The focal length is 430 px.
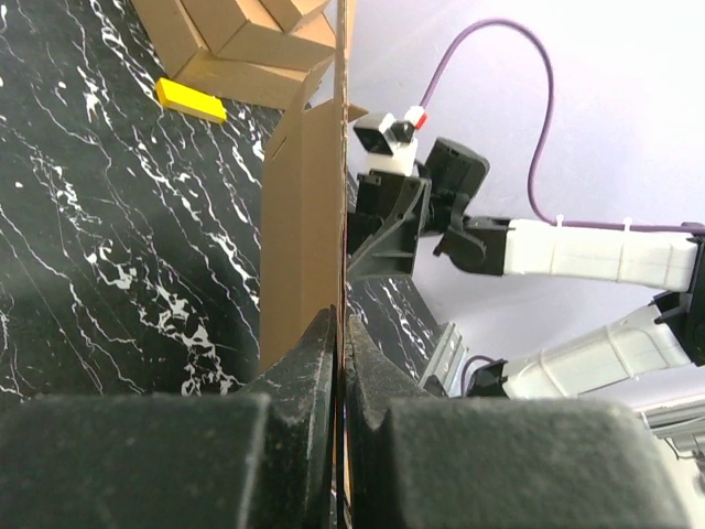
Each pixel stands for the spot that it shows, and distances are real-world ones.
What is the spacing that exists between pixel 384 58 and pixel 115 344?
66.8 cm

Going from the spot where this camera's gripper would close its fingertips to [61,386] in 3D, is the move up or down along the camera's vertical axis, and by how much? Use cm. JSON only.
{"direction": "down", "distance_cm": 6.2}

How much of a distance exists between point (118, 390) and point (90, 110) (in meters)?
0.267

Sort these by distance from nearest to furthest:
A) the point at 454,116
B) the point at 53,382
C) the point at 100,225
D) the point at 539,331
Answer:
the point at 53,382 < the point at 100,225 < the point at 454,116 < the point at 539,331

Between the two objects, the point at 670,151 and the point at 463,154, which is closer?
the point at 463,154

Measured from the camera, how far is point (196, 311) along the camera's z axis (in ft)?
1.330

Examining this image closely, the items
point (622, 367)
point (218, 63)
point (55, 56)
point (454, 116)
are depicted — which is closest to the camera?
point (55, 56)

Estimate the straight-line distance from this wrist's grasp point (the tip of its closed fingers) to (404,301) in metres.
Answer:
0.629

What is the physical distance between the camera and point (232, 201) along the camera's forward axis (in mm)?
514

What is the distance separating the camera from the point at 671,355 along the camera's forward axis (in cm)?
44.6

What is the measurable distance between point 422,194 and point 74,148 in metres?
0.320

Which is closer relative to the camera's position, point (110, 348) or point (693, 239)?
point (110, 348)

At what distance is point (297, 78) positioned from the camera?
25.76 inches

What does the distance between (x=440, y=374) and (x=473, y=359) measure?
0.498 ft

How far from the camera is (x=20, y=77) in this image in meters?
0.364

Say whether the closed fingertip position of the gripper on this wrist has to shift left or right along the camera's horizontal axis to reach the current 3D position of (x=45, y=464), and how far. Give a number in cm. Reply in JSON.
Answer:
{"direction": "left", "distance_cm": 1.9}

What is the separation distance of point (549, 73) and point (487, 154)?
154 mm

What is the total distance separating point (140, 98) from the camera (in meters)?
0.464

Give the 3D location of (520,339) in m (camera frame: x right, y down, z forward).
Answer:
(0.344, 0.142, 0.843)

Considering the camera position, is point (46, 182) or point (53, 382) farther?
point (46, 182)

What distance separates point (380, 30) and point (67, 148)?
1.930 feet

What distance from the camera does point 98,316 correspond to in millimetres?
330

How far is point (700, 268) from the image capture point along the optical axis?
408mm

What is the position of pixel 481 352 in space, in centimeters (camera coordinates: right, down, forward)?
(28.2, 17.4, 88.5)

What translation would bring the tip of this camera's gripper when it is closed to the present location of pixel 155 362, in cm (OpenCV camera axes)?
(-15.3, 5.9, 20.3)

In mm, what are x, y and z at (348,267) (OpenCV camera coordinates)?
(4, 0, 402)

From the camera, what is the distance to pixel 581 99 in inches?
26.65
